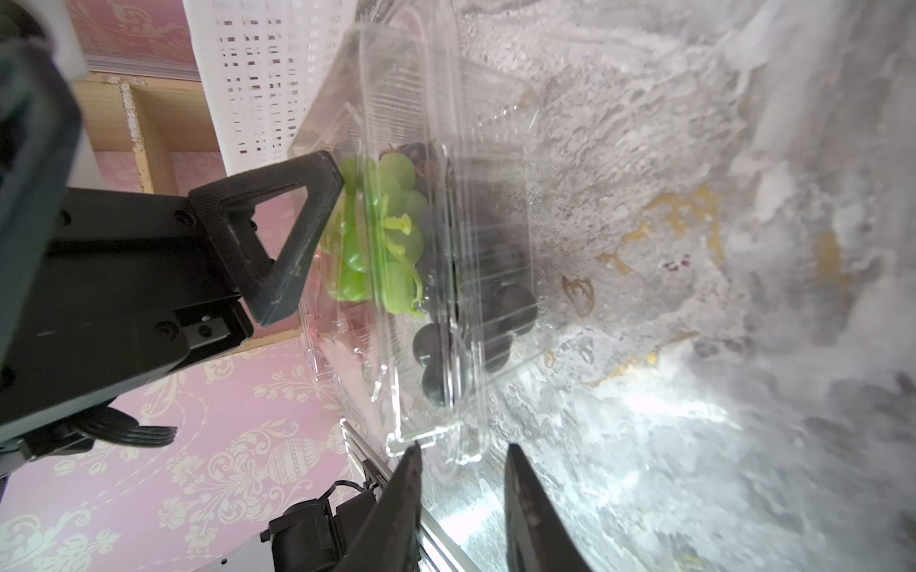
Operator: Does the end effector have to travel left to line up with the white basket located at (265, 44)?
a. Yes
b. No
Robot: a
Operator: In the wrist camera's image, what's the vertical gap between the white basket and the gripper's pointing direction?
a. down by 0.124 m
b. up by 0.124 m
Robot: b
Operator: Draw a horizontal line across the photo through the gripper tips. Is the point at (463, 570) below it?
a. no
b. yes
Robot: b
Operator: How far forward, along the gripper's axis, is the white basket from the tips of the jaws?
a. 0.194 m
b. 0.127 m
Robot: a
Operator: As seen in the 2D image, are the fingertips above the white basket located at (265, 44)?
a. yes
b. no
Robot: b
